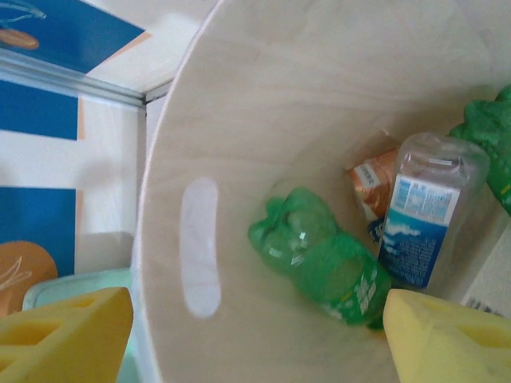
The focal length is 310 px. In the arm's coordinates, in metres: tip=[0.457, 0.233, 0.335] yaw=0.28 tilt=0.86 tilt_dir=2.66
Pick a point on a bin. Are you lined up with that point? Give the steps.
Bin: at (279, 96)
Going straight down, the gripper lands at: (416, 252)
Gap right in the picture ≈ -0.051 m
Gap up in the picture ≈ 0.102 m
Picture right, in the arm's axes = (cos(yaw), sin(yaw)) = (cos(0.28), sin(0.28)) = (0.961, 0.276)
Picture up, in the arm's axes = (-sin(yaw), cos(yaw)) = (-0.276, 0.961)
Move = gap right * picture right + gap up * picture up = -0.051 * (0.961, 0.276) + 0.102 * (-0.276, 0.961) = (-0.077, 0.084) m
Target = tip + move = (0.457, 0.233) + (-0.077, 0.084) = (0.380, 0.317) m
Distance to move = sqrt((-0.077)^2 + 0.084^2) = 0.114 m
Lined up (within 0.02 m)? 0.114 >= 0.02, so no
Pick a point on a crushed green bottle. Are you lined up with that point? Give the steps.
Crushed green bottle: at (319, 264)
Going straight down, the gripper lands at: (416, 252)
Gap right in the picture ≈ -0.048 m
Gap up in the picture ≈ -0.006 m
Picture right, in the arm's axes = (cos(yaw), sin(yaw)) = (cos(0.28), sin(0.28)) = (0.961, 0.276)
Picture up, in the arm's axes = (-sin(yaw), cos(yaw)) = (-0.276, 0.961)
Move = gap right * picture right + gap up * picture up = -0.048 * (0.961, 0.276) + (-0.006) * (-0.276, 0.961) = (-0.044, -0.019) m
Target = tip + move = (0.457, 0.233) + (-0.044, -0.019) = (0.413, 0.214) m
Distance to move = sqrt((-0.044)^2 + (-0.019)^2) = 0.048 m
Lined up (within 0.02 m)? 0.048 >= 0.02, so no
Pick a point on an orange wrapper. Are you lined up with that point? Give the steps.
Orange wrapper: at (371, 179)
Going straight down, the gripper lands at: (416, 252)
Gap right in the picture ≈ -0.040 m
Gap up in the picture ≈ 0.060 m
Picture right, in the arm's axes = (cos(yaw), sin(yaw)) = (cos(0.28), sin(0.28)) = (0.961, 0.276)
Picture up, in the arm's axes = (-sin(yaw), cos(yaw)) = (-0.276, 0.961)
Move = gap right * picture right + gap up * picture up = -0.040 * (0.961, 0.276) + 0.060 * (-0.276, 0.961) = (-0.055, 0.047) m
Target = tip + move = (0.457, 0.233) + (-0.055, 0.047) = (0.402, 0.280) m
Distance to move = sqrt((-0.055)^2 + 0.047^2) = 0.072 m
Lined up (within 0.02 m)? 0.072 >= 0.02, so no
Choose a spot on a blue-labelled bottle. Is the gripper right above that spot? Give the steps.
Blue-labelled bottle: at (427, 211)
Going straight down, the gripper lands at: (416, 252)
Gap right in the picture ≈ 0.011 m
Gap up in the picture ≈ 0.031 m
Picture right, in the arm's axes = (cos(yaw), sin(yaw)) = (cos(0.28), sin(0.28)) = (0.961, 0.276)
Picture up, in the arm's axes = (-sin(yaw), cos(yaw)) = (-0.276, 0.961)
Move = gap right * picture right + gap up * picture up = 0.011 * (0.961, 0.276) + 0.031 * (-0.276, 0.961) = (0.002, 0.033) m
Target = tip + move = (0.457, 0.233) + (0.002, 0.033) = (0.459, 0.266) m
Distance to move = sqrt(0.002^2 + 0.033^2) = 0.033 m
Lined up (within 0.02 m)? 0.033 >= 0.02, so no
